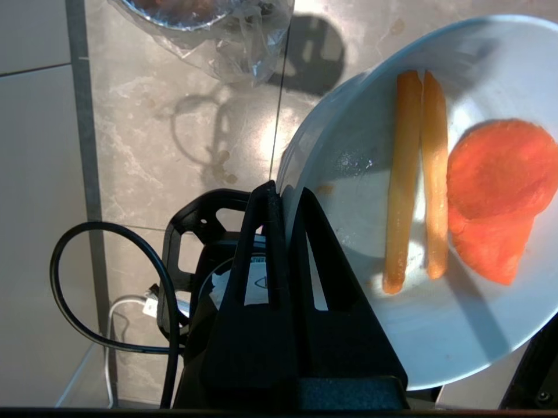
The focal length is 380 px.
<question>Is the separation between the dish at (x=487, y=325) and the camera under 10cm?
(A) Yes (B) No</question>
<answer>B</answer>
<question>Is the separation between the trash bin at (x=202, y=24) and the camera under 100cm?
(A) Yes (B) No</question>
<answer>A</answer>
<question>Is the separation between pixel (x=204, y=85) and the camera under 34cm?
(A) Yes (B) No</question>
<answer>B</answer>
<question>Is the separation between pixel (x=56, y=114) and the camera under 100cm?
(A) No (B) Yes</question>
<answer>B</answer>
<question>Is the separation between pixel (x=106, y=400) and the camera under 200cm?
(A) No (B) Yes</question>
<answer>B</answer>
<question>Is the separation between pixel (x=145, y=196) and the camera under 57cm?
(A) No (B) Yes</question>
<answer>A</answer>
